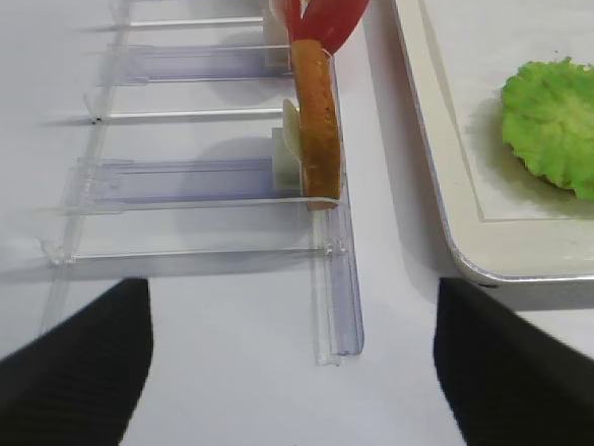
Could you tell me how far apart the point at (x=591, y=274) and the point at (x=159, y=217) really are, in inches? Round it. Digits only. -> 11
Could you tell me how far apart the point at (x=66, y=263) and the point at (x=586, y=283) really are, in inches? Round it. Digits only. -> 13
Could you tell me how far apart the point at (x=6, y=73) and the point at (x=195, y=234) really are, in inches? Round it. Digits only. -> 9
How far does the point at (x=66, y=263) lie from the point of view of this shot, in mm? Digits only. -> 326
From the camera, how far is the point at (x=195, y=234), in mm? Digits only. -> 332
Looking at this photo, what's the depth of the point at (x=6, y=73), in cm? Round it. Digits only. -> 40
